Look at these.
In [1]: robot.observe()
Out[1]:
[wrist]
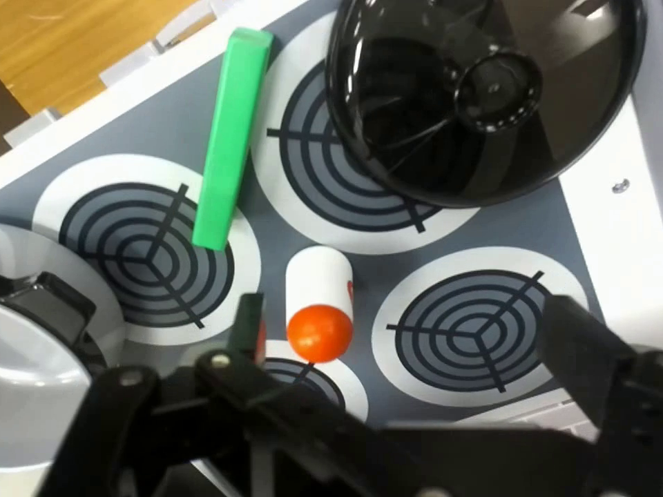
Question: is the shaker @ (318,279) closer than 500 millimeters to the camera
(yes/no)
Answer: yes

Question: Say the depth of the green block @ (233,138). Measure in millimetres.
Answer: about 196 millimeters

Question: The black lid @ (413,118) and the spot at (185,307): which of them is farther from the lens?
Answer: the spot at (185,307)

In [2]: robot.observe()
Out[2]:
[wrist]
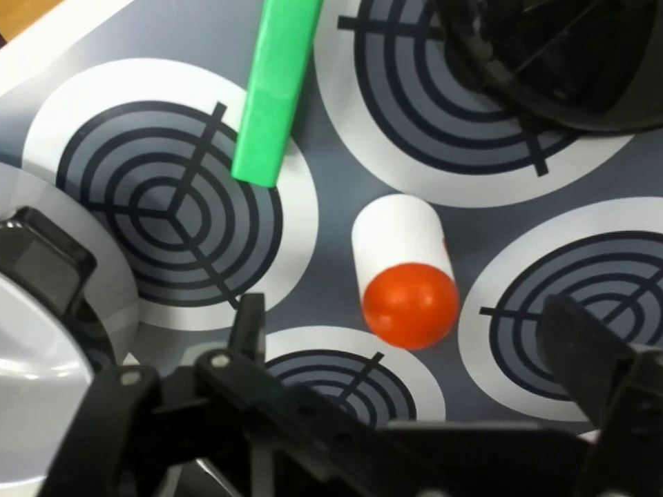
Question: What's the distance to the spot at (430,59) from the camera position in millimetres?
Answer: about 165 millimeters

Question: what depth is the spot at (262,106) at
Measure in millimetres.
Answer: about 148 millimeters

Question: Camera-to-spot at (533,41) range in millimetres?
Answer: about 152 millimeters

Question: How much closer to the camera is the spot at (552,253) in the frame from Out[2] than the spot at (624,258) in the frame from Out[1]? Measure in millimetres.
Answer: 60 millimeters

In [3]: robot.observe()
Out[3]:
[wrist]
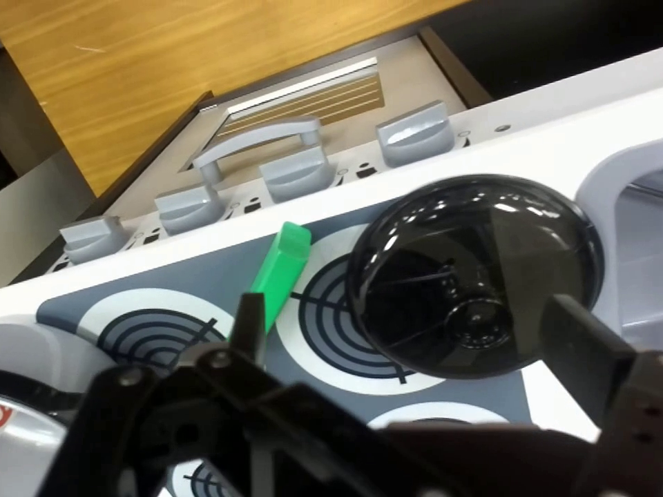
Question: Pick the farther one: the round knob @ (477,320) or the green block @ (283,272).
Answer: the round knob

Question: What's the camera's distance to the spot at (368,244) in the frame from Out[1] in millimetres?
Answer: about 254 millimeters

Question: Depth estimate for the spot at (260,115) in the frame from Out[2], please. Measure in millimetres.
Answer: about 149 millimeters

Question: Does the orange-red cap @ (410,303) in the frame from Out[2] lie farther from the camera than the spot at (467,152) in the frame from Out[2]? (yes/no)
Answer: no

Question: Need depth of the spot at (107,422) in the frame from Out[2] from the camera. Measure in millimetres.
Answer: about 92 millimeters

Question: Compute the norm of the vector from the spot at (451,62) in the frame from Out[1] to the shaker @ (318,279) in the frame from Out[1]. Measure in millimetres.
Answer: about 107 millimeters

